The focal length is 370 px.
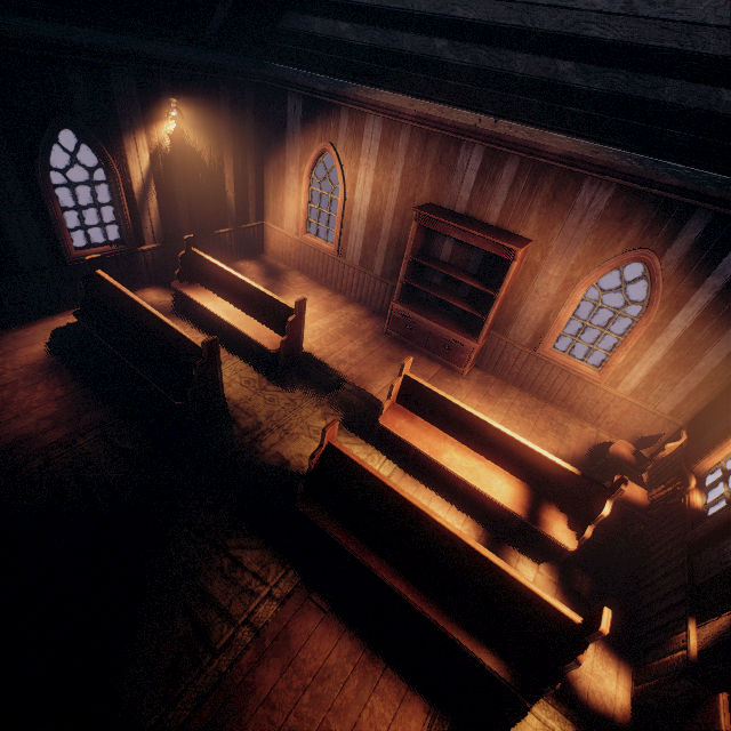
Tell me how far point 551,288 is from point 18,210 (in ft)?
28.0

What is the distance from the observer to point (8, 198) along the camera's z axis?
5426mm

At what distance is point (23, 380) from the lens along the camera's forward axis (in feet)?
17.7

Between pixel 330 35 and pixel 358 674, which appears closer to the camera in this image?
pixel 358 674

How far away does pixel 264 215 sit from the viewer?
31.0 ft

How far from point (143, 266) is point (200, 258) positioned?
1.44 meters

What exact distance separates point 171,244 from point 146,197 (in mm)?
1045

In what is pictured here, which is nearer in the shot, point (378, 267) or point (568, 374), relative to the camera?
point (568, 374)

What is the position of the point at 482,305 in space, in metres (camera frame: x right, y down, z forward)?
(2.25, -1.15, 7.01)

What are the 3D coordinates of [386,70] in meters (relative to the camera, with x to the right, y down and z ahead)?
(0.36, -5.06, 6.26)

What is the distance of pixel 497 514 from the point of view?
5.04 meters

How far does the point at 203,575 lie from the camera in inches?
151

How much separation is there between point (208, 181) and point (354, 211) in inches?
125

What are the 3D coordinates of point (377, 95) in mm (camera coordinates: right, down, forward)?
(210, -4729, 6398)

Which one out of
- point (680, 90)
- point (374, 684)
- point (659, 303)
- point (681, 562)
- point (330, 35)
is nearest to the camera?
point (374, 684)

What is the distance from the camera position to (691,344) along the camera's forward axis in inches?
214

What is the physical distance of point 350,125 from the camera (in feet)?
23.0

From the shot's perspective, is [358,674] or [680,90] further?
[680,90]

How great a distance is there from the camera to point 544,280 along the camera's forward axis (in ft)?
20.4

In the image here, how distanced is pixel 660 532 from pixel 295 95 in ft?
31.8

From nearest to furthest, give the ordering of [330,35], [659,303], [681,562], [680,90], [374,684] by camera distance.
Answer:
1. [374,684]
2. [681,562]
3. [680,90]
4. [659,303]
5. [330,35]

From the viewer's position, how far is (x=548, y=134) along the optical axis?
5.25 m

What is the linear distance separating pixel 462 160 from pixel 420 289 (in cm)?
227
